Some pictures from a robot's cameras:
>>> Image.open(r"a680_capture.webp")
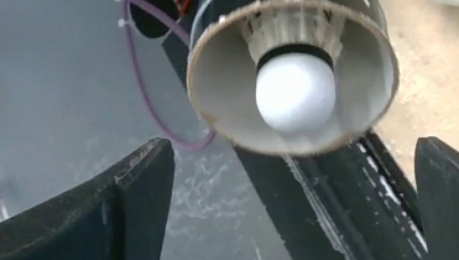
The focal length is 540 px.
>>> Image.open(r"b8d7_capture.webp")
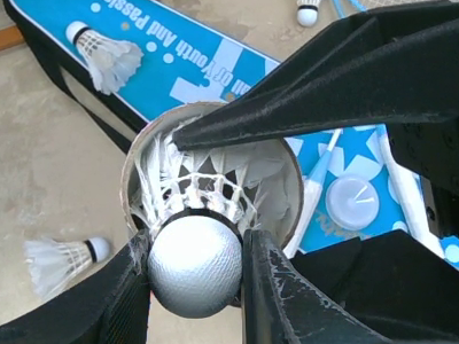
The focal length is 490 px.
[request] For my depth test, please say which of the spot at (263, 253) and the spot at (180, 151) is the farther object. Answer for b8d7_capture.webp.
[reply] the spot at (180, 151)
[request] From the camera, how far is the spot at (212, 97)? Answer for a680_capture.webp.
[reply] 178 millimetres
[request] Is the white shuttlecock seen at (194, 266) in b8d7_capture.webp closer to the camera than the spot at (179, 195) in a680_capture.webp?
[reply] yes
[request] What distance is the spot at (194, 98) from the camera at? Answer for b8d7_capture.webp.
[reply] 596 millimetres
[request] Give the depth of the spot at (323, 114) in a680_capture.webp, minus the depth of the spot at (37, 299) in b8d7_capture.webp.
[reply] -364 millimetres
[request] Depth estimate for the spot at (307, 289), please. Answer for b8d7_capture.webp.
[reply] 102 millimetres
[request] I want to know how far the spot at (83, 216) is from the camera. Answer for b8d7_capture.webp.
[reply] 551 millimetres
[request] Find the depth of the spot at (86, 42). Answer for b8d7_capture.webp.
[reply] 539 millimetres
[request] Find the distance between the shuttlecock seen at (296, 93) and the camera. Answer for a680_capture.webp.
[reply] 153 millimetres
